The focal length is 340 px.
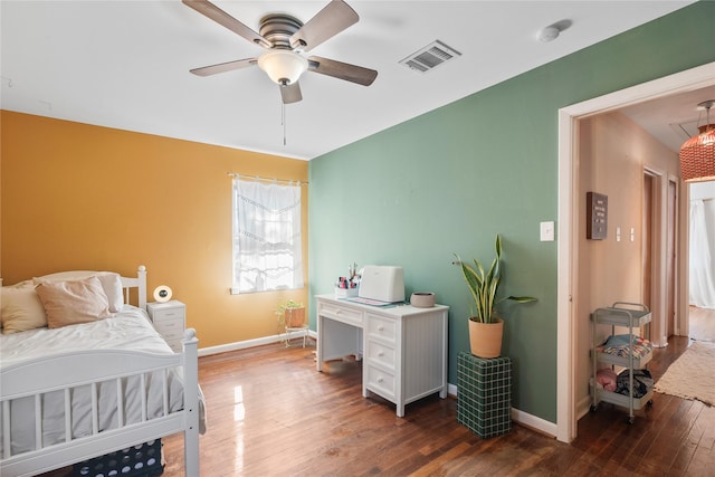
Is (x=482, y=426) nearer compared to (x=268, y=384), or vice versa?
(x=482, y=426)

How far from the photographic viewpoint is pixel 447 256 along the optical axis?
294 cm

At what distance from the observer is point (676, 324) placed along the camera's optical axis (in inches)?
173

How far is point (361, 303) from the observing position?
3.00 metres

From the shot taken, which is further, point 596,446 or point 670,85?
point 596,446

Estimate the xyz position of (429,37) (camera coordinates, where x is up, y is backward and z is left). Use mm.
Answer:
(1156, -1979, -414)

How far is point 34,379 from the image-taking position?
142 centimetres

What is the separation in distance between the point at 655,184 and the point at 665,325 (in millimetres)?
1678

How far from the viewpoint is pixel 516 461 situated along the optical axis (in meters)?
1.97

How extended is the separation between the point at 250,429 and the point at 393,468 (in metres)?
1.03

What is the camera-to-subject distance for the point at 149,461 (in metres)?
1.87

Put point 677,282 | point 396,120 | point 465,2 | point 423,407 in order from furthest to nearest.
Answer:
point 677,282 → point 396,120 → point 423,407 → point 465,2

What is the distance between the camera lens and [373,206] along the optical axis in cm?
372

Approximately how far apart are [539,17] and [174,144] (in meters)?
3.51

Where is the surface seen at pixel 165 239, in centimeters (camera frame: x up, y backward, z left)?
(-1, -368, 205)

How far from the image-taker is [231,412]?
102 inches

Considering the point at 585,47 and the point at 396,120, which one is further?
the point at 396,120

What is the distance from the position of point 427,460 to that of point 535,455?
651mm

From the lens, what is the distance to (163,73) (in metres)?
2.37

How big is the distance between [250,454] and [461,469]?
1233 millimetres

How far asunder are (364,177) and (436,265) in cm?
136

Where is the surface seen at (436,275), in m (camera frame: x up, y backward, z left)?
(-0.32, -3.03, -0.69)

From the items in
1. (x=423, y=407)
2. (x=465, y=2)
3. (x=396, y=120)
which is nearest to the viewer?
(x=465, y=2)
